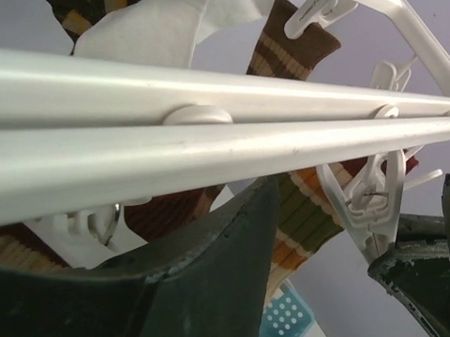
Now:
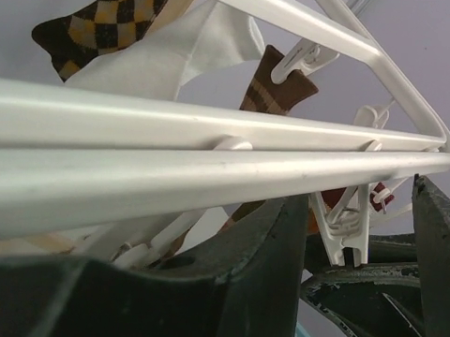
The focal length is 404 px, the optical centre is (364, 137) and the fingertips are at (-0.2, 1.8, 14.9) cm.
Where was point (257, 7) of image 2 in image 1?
out of view
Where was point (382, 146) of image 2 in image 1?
[396, 111]
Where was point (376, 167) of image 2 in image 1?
[387, 136]
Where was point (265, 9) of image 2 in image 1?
out of view
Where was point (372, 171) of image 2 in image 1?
[383, 142]
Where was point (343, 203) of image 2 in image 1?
[364, 183]
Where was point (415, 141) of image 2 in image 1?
[435, 104]
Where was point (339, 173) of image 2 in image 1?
[342, 146]
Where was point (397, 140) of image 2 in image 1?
[414, 104]
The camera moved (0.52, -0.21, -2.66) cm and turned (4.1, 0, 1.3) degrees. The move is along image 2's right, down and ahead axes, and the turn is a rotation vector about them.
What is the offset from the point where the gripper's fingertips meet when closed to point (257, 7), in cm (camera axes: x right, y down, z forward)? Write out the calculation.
In image 1: out of view, so can't triangulate
Estimated depth: about 16.2 cm
Right of the camera = (x - centre x) * depth / focal length = (257 - 364) * 16.2 / 404 = -4.3 cm
Down from the camera = (y - centre y) * depth / focal length = (7 - 137) * 16.2 / 404 = -5.2 cm
Offset = (right, down, depth) - fingertips = (-4.3, -5.2, 16.2) - (-0.2, 1.8, 14.9) = (-4.1, -7.0, 1.3) cm
Between the fingers? no
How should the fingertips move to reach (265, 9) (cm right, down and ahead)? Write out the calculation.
In image 1: out of view, so can't triangulate
Estimated depth: about 16.5 cm
Right of the camera = (x - centre x) * depth / focal length = (265 - 364) * 16.5 / 404 = -4.0 cm
Down from the camera = (y - centre y) * depth / focal length = (9 - 137) * 16.5 / 404 = -5.2 cm
Offset = (right, down, depth) - fingertips = (-4.0, -5.2, 16.5) - (-0.2, 1.8, 14.9) = (-3.8, -7.0, 1.6) cm
Between the fingers? no
